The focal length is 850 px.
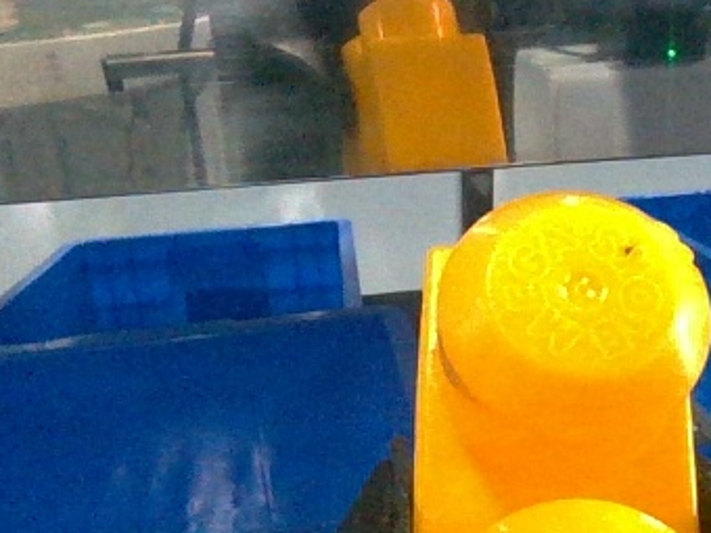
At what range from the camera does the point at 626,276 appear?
0.07 metres

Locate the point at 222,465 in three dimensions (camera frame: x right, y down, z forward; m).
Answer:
(-0.094, 0.143, 0.611)

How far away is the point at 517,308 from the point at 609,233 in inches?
0.46

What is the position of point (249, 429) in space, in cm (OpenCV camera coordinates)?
(-7.3, 11.6, 60.4)

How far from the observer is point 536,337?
71 millimetres

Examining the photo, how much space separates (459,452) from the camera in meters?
0.08

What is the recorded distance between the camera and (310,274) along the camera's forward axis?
1.02m

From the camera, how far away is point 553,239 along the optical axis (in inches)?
2.98

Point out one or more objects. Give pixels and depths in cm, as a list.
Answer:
- yellow block [571, 498]: 6.8 cm

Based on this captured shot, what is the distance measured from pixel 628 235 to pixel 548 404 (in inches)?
0.68

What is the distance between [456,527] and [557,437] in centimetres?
1.2

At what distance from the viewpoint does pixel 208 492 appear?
0.62m

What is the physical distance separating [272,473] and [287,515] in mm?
36

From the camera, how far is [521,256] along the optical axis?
76 millimetres

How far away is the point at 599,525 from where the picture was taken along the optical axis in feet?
0.22
